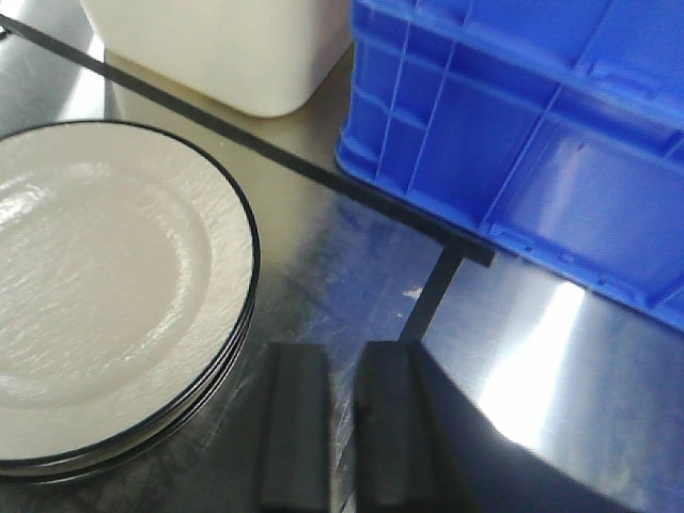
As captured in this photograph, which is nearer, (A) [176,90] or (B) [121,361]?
(B) [121,361]

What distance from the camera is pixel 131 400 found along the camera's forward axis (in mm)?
285

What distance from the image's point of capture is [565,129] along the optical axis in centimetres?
32.2

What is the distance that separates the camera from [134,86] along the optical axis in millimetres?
489

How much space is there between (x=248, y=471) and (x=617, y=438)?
1.168ft

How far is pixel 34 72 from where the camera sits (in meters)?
0.494

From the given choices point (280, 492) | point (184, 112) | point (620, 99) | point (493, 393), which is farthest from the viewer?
point (184, 112)

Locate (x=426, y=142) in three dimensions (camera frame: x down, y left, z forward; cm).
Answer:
(-7.0, -6.2, 38.8)

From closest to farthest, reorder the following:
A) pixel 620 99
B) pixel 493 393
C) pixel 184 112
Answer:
pixel 620 99, pixel 493 393, pixel 184 112

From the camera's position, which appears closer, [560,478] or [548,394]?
[560,478]

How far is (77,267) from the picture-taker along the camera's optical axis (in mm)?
336

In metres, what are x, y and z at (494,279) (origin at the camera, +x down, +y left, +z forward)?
(0.032, -0.118, 0.412)

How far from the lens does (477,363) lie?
1.227 ft

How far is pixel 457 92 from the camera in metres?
0.340

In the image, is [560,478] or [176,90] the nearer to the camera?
[560,478]

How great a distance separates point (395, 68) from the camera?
1.153 feet

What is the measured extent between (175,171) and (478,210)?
9.00 inches

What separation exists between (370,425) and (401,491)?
0.53 inches

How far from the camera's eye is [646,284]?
39.0 centimetres

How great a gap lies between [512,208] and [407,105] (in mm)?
111

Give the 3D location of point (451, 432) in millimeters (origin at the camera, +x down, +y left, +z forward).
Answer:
(29, -16, 79)

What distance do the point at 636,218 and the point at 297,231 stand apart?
0.779ft

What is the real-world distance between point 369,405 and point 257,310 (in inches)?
11.65
